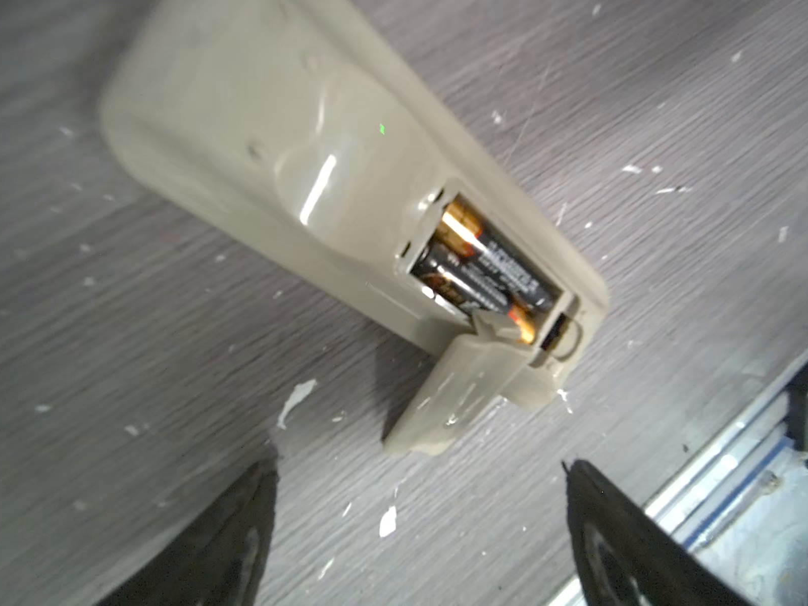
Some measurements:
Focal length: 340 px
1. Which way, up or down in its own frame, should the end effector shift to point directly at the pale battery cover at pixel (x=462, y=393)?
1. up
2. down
1
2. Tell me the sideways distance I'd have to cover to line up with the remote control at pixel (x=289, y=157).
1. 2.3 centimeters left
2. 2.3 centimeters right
1
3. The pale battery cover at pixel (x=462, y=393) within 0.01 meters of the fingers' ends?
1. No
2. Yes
1
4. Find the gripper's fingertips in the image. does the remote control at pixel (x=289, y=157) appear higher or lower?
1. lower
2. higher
2
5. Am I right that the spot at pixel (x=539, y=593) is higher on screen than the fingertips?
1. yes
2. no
2
